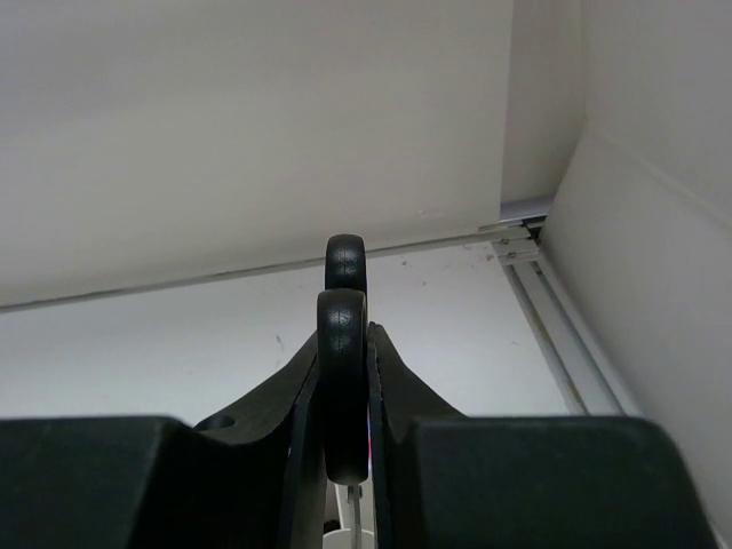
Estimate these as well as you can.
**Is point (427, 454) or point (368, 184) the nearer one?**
Going with point (427, 454).

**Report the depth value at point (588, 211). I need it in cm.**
That's 50.6 cm.

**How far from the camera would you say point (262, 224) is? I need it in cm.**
57.0 cm, roughly.

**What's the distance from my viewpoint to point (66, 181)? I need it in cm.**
The depth is 51.2 cm.

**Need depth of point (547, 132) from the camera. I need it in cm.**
Roughly 53.3 cm from the viewpoint.

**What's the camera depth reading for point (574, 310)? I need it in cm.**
The depth is 49.1 cm.

